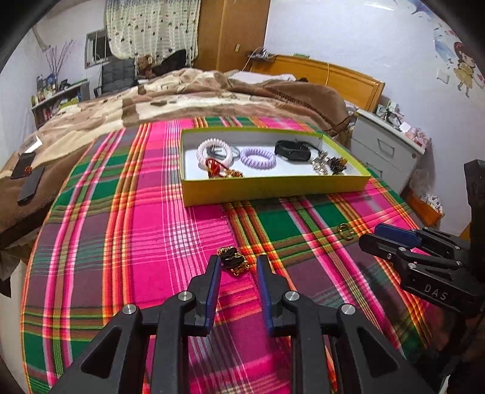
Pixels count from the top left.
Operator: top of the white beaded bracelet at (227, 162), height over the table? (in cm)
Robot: 2.5 cm
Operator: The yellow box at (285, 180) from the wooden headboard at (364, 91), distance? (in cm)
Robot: 131.9 cm
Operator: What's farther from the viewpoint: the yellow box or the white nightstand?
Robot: The white nightstand
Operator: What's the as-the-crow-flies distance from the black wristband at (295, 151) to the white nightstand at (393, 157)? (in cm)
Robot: 76.5 cm
